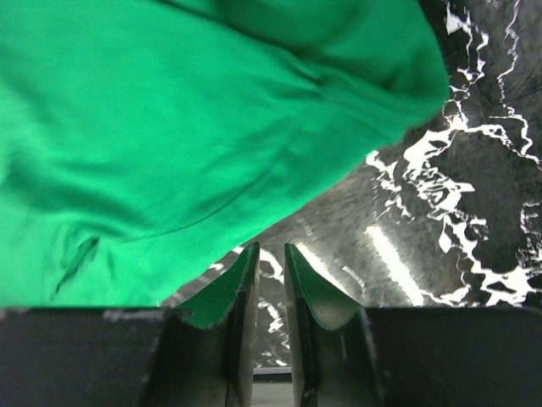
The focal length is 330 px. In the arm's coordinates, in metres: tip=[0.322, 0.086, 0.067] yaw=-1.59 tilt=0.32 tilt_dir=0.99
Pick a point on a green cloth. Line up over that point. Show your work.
Green cloth: pixel (230, 80)
Spot straight below the gripper: (298, 177)
Offset right in the image: about -0.032 m
Offset up in the image: about 0.056 m
Image right, in the arm's axes = (cos(yaw), sin(yaw)) = (cos(-1.59), sin(-1.59)) = (-0.019, -1.000)
Image up, in the arm's axes = (-sin(yaw), cos(yaw)) = (1.000, -0.019)
Move = offset right * image right + offset up * image up = -0.032 * (-0.019, -1.000) + 0.056 * (1.000, -0.019) = (0.057, 0.031) m
Goal = tip + move = (0.322, 0.086) + (0.057, 0.031) = (0.379, 0.117) m
Length of the move = sqrt(0.057^2 + 0.031^2) = 0.065 m
Lined up before moving (within 0.02 m)? 0.065 >= 0.02, so no
